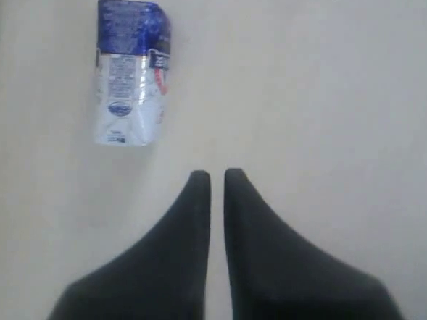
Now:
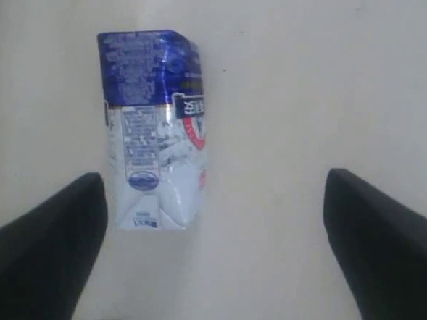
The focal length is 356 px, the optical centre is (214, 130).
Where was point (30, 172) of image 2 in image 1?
[22, 100]
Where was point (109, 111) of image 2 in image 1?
[100, 56]
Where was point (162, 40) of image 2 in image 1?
[147, 9]
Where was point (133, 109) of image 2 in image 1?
[119, 56]
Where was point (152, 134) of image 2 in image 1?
[131, 75]
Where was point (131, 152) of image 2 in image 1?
[114, 87]
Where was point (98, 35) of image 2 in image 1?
[99, 0]
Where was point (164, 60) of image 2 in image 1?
[146, 23]
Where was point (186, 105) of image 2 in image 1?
[157, 59]
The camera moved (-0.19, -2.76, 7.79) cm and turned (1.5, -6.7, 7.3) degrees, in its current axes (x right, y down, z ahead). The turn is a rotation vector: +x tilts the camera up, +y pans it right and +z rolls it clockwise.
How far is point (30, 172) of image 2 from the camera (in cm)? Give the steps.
In image 1: (22, 100)
Lens distortion: small
Corrected for the turn = (22, 100) rotated by (-1.5, 6.7, -7.3) degrees = (71, 131)
Parallax in x = 71 - 30 = 41 px
Pixels from centre = 71 - 214 = -143 px
Depth = (focal length · move right - pixels from centre · move ahead) / parallax = (356 · (-0.19) - (-143) · 7.79) / 41 = (-67.64 - (-1113.97)) / 41 = 1046.33 / 41 = 25.5 cm
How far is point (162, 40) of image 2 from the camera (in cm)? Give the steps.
In image 1: (147, 9)
Lens distortion: small
Corrected for the turn = (147, 9) rotated by (-1.5, 6.7, -7.3) degrees = (176, 28)
Parallax in x = 176 - 162 = 14 px
Pixels from centre = 176 - 214 = -38 px
Depth = (focal length · move right - pixels from centre · move ahead) / parallax = (356 · (-0.19) - (-38) · 7.79) / 14 = (-67.64 - (-296.02)) / 14 = 228.38 / 14 = 16.3 cm
